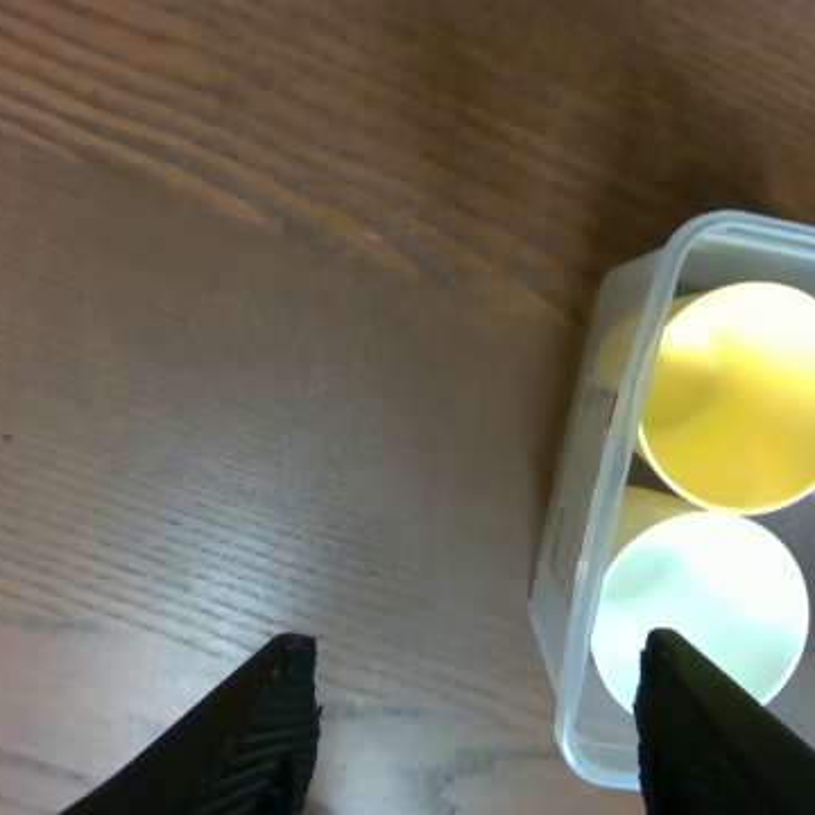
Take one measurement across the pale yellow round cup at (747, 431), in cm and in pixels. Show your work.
True size ≈ 7.4 cm
Opposite edges: (729, 511), (782, 286)
Apparent size = √((782 − 729)² + (511 − 286)²) = 231 px
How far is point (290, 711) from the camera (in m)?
0.084
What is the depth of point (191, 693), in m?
0.315
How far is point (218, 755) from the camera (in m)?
0.063
